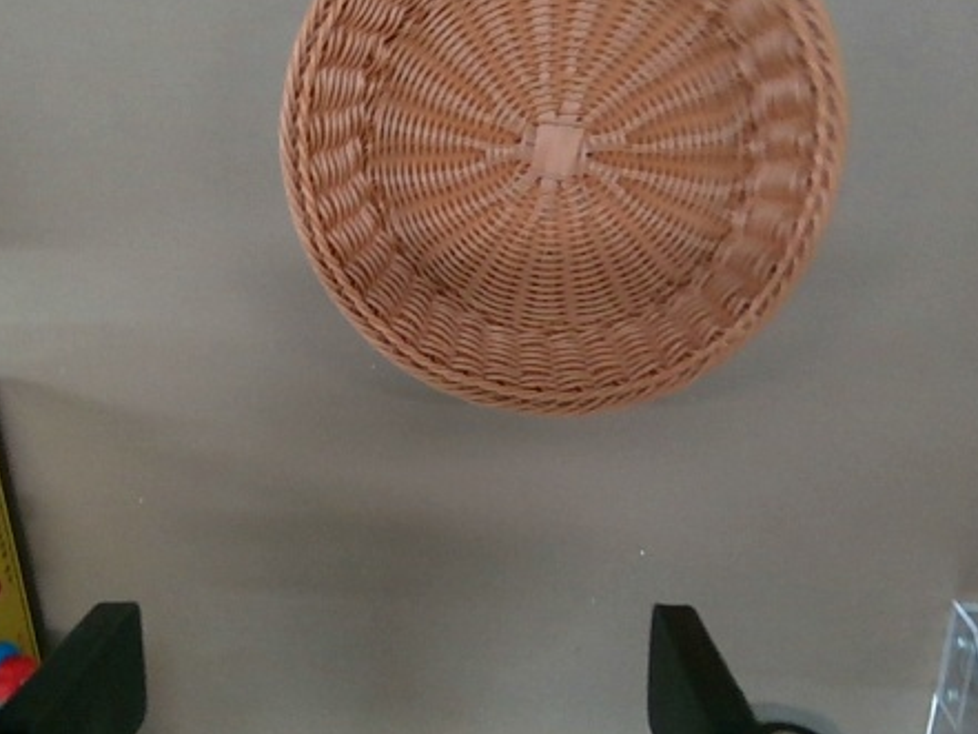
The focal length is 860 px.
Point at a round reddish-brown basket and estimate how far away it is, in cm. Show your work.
Position in the image: (562, 136)
Edges: (282, 125), (843, 125)
Span in the image = 843 - 282 = 561 px
Physical span: about 28.8 cm
Depth = focal length * physical span / span in the image = 860 * 28.8 / 561 = 44.1 cm
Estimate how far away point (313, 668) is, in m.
0.632
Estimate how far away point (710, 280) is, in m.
0.492
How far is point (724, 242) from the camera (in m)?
0.488
